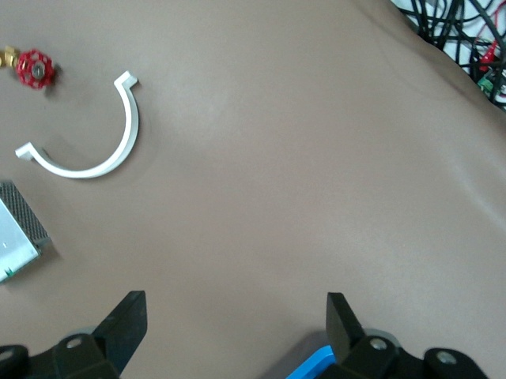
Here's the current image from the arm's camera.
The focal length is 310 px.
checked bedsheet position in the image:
not in this picture
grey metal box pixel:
column 16, row 238
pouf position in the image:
not in this picture
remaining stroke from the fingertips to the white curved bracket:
10.6 inches
